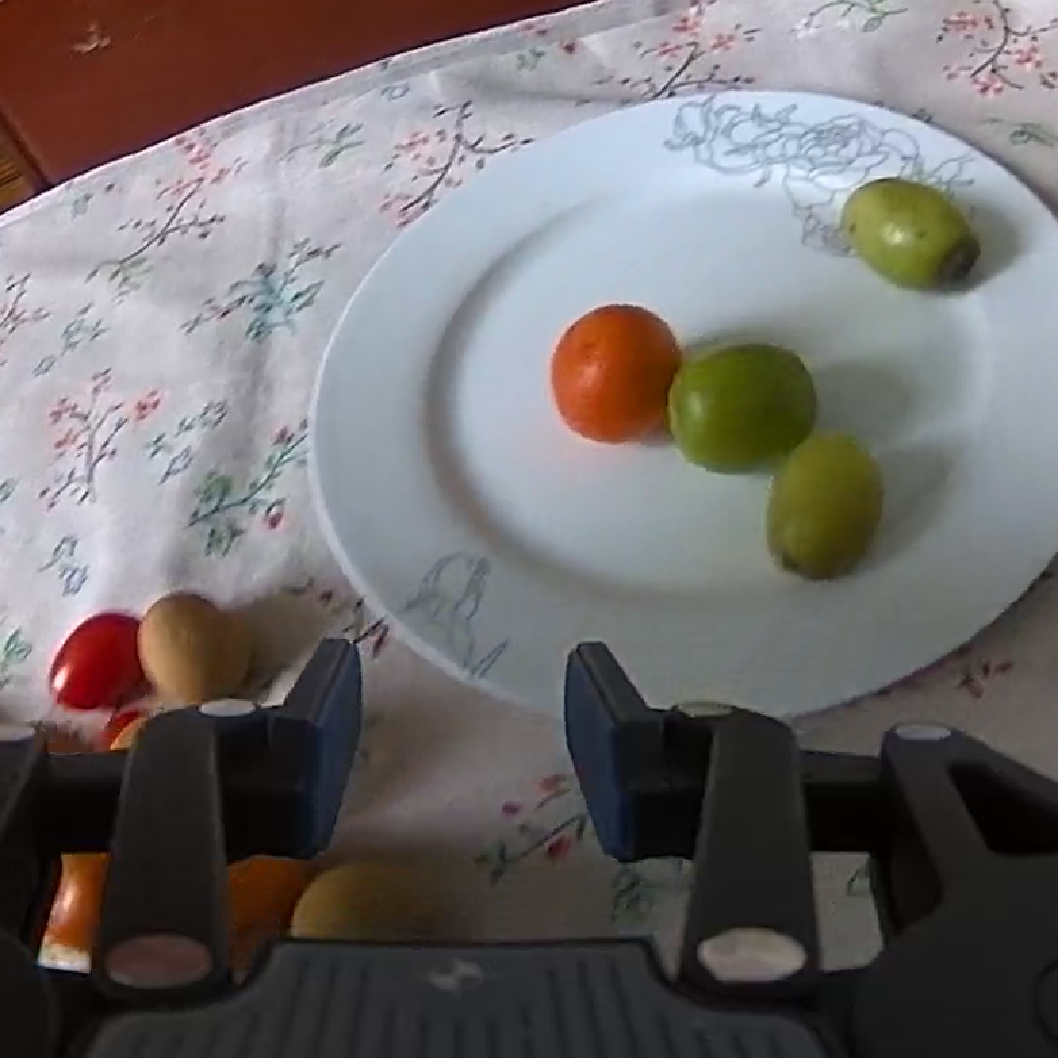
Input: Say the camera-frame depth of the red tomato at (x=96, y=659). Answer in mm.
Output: 241 mm
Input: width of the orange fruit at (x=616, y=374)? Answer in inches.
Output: 1.2 in
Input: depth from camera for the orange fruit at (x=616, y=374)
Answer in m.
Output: 0.227 m
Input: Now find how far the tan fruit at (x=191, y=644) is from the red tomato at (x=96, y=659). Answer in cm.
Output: 3.4 cm
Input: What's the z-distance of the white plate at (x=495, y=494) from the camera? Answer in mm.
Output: 245 mm
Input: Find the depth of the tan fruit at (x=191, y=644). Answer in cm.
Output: 22.8 cm
